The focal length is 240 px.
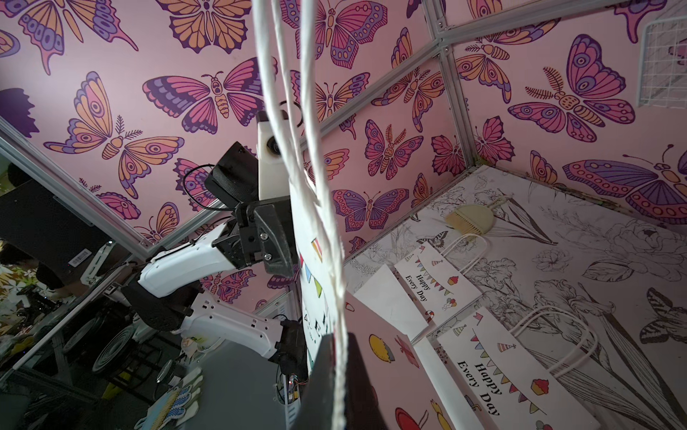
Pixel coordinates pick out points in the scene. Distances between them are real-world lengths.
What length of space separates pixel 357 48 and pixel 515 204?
57.4 centimetres

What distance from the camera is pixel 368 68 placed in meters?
0.679

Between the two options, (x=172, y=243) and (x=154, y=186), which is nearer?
(x=154, y=186)

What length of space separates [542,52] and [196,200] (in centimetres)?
88.8

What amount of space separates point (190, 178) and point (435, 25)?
2.553 feet

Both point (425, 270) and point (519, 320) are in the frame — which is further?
point (425, 270)

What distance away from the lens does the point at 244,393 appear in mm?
663

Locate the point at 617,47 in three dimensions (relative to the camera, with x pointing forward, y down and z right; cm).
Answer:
(39.5, -24.9, 46.0)

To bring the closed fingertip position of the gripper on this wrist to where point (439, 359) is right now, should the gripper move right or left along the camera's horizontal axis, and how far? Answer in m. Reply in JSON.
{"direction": "right", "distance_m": 0.202}

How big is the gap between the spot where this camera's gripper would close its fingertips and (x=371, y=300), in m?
0.592

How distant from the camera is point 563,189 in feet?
2.045

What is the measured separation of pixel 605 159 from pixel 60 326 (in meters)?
1.361

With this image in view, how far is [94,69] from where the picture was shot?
53.2 cm

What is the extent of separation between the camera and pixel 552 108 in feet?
1.766

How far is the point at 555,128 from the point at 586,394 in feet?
1.626

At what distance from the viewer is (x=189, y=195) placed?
67.1 centimetres

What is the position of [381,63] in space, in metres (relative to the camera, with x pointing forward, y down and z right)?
(0.683, -0.390, 0.126)

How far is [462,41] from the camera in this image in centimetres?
64.2

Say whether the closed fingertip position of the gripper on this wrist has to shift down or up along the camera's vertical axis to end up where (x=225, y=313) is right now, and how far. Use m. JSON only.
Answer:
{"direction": "down", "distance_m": 0.146}

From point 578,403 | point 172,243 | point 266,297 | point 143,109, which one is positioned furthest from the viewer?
point 266,297

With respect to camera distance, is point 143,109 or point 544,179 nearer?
point 143,109

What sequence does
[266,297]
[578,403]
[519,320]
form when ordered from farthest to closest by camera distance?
[266,297]
[519,320]
[578,403]

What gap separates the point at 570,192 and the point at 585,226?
0.415 ft

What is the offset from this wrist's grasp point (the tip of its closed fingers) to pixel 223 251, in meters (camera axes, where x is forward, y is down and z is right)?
(0.258, 0.005, -0.167)

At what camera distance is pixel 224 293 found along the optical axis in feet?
2.722

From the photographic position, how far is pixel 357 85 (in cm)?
68.8

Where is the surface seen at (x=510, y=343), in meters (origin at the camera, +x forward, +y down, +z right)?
(0.441, 0.226, 0.317)
